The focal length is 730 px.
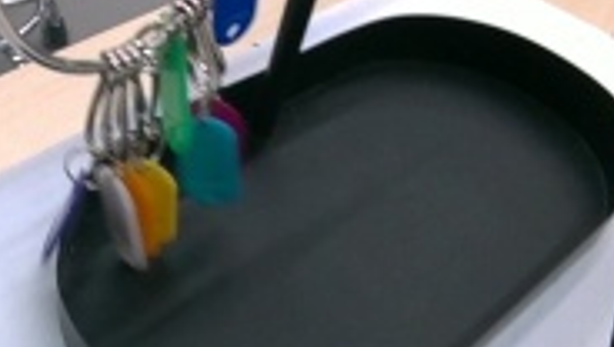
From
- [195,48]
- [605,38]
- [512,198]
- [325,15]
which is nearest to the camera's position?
[195,48]

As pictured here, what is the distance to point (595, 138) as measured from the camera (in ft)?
1.307

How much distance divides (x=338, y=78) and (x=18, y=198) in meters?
0.181

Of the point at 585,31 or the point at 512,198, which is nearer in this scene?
the point at 512,198

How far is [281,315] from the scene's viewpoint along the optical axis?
28.6 cm

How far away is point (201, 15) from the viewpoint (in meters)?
0.252

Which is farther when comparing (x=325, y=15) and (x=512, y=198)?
(x=325, y=15)

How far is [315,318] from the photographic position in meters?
0.289

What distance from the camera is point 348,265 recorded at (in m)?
0.313

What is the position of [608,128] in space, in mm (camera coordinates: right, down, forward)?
(146, -21, 390)

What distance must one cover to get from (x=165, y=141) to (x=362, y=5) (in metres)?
0.243

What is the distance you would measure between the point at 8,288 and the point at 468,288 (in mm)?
190

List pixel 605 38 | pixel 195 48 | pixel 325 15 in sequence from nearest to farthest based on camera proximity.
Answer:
1. pixel 195 48
2. pixel 325 15
3. pixel 605 38

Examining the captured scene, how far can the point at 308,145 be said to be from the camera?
36.3cm

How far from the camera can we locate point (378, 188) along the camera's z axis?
0.351 metres

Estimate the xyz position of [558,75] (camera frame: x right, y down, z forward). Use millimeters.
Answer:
(127, -49, 407)

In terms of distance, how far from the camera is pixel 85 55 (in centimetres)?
41.6

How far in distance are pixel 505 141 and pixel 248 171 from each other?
141 millimetres

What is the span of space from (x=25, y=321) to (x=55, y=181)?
0.250 ft

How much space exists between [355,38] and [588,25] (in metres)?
0.190

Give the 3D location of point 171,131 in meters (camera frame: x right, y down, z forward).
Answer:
(-0.049, -0.015, 0.259)

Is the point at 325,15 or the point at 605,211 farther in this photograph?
the point at 325,15

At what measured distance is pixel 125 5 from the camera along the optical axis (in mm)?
1616
